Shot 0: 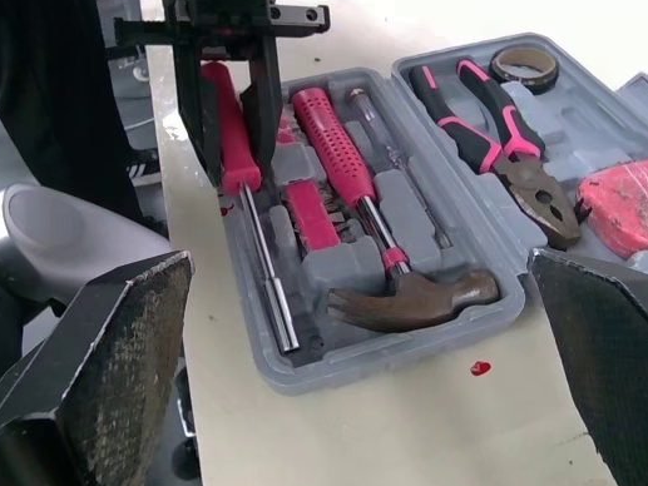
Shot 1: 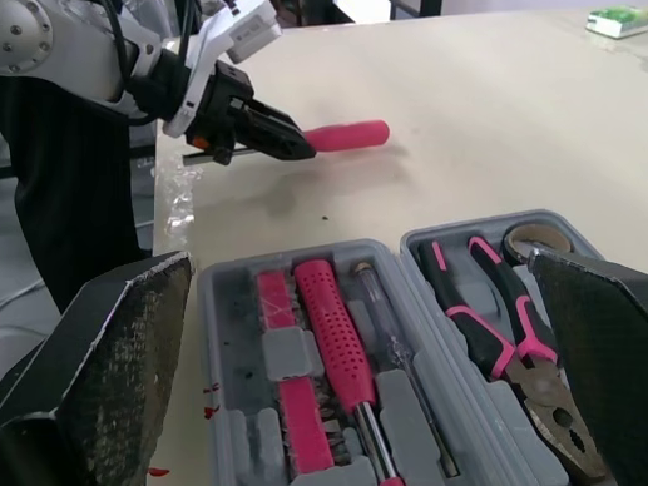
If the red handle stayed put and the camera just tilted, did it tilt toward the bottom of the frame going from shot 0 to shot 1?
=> no
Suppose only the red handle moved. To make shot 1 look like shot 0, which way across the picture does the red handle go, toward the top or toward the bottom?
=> toward the top
